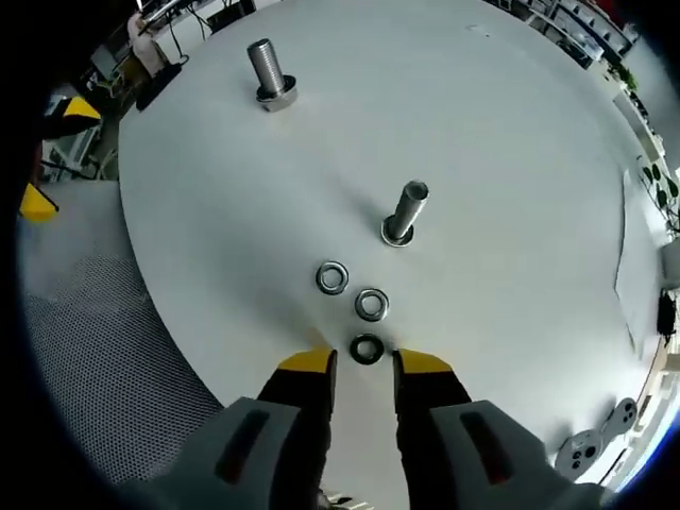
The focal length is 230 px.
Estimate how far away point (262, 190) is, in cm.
14.3
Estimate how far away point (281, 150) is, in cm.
14.9
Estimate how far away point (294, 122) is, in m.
0.154
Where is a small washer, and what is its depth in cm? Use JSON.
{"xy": [329, 266], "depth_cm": 13.2}
